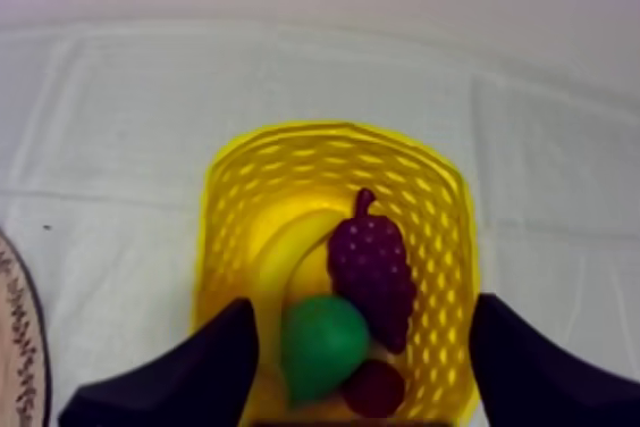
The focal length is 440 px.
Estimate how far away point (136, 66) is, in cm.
37.9
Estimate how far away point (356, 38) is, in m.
0.45
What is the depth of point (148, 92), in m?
0.37
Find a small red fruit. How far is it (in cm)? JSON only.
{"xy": [375, 390], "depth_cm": 29.1}
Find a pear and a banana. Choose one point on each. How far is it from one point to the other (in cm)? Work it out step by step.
Pear: pixel (322, 342), depth ≈ 27.7 cm
Banana: pixel (288, 256), depth ≈ 34.8 cm
Offset in the image plane ≈ 6.2 cm
Depth offset = 34.8 − 27.7 = 7.1 cm
Total distance = √(offset in the image plane² + depth offset²) = √(6.2² + 7.1²) = 9.4 cm
